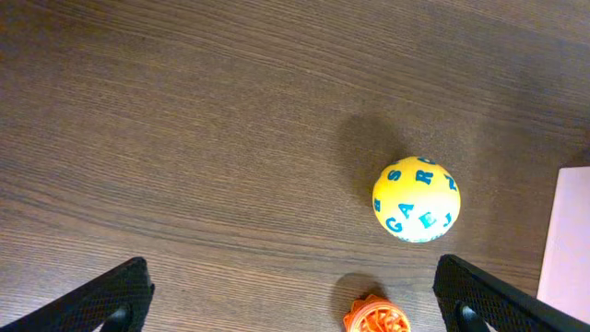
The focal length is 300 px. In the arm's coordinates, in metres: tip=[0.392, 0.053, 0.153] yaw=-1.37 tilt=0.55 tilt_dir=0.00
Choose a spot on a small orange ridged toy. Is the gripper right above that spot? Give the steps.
Small orange ridged toy: at (375, 316)
Going straight down, the gripper lands at: (271, 222)
Error right in the picture ≈ 0.084 m
Error up in the picture ≈ -0.075 m
Picture right, in the arm's axes = (cos(yaw), sin(yaw)) = (cos(-1.37), sin(-1.37)) = (0.199, -0.980)
Picture up, in the arm's axes = (-sin(yaw), cos(yaw)) = (0.980, 0.199)
Move = error right × picture right + error up × picture up = 0.084 × (0.199, -0.980) + (-0.075) × (0.980, 0.199) = (-0.057, -0.097) m
Target = tip + move = (0.392, 0.053) + (-0.057, -0.097) = (0.335, -0.044) m
Distance to move = √((-0.057)² + (-0.097)²) = 0.113 m
Lined up (within 0.02 m)? 0.113 ≥ 0.02, so no
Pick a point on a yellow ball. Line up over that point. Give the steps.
Yellow ball: at (417, 196)
Going straight down, the gripper lands at: (271, 222)
Error right in the picture ≈ 0.100 m
Error up in the picture ≈ 0.023 m
Picture right, in the arm's axes = (cos(yaw), sin(yaw)) = (cos(-1.37), sin(-1.37)) = (0.199, -0.980)
Picture up, in the arm's axes = (-sin(yaw), cos(yaw)) = (0.980, 0.199)
Move = error right × picture right + error up × picture up = 0.100 × (0.199, -0.980) + 0.023 × (0.980, 0.199) = (0.042, -0.093) m
Target = tip + move = (0.392, 0.053) + (0.042, -0.093) = (0.434, -0.040) m
Distance to move = √(0.042² + (-0.093)²) = 0.102 m
Lined up already (within 0.02 m)? 0.102 ≥ 0.02, so no
